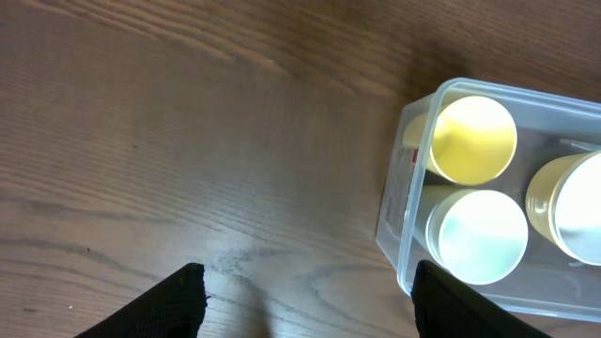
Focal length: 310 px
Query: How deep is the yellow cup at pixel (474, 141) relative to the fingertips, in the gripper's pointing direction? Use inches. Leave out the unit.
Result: 8
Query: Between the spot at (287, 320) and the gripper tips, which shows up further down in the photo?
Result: the spot at (287, 320)
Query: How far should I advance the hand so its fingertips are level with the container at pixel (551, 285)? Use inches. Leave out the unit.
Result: 8
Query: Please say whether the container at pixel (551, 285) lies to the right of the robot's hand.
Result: yes
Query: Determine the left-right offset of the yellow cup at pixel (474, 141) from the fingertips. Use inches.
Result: 7 right
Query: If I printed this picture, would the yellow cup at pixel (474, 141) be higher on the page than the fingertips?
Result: yes
